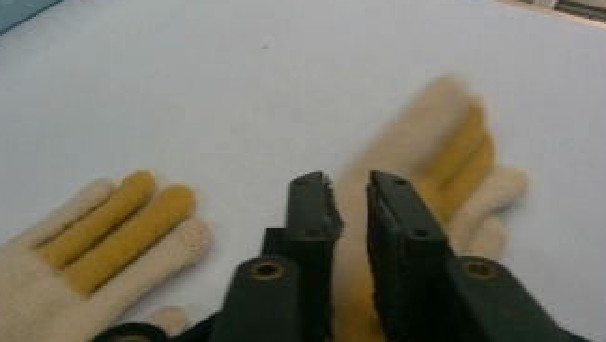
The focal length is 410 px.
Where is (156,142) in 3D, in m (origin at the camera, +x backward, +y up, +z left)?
(-0.242, 0.016, 0.086)

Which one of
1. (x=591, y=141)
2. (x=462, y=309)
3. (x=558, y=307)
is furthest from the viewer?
(x=591, y=141)

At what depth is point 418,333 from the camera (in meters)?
0.079

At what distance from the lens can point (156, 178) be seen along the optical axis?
226 mm

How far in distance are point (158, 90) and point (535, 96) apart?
237 mm

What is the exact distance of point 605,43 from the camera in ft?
0.876

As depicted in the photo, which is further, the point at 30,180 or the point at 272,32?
the point at 272,32

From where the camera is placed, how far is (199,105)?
25.9cm

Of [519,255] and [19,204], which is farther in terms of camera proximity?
[19,204]

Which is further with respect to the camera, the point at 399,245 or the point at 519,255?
the point at 519,255

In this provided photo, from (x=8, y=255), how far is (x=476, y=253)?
0.219 metres

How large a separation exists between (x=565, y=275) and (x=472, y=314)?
145mm

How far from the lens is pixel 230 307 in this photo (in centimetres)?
6.4

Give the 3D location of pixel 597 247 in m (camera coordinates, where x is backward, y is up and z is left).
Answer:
(-0.180, -0.035, -0.134)

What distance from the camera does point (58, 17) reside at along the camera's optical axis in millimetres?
332

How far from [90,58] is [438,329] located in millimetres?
304

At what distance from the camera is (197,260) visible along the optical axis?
193 millimetres

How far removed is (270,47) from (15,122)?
0.172 meters

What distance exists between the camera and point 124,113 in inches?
10.24

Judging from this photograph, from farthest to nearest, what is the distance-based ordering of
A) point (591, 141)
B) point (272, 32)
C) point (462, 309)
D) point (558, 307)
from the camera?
point (272, 32) > point (591, 141) > point (558, 307) > point (462, 309)

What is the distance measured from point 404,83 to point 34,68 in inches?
10.23

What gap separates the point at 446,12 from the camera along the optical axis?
300 mm

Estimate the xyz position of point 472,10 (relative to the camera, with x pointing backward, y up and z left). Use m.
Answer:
(-0.298, 0.118, -0.124)
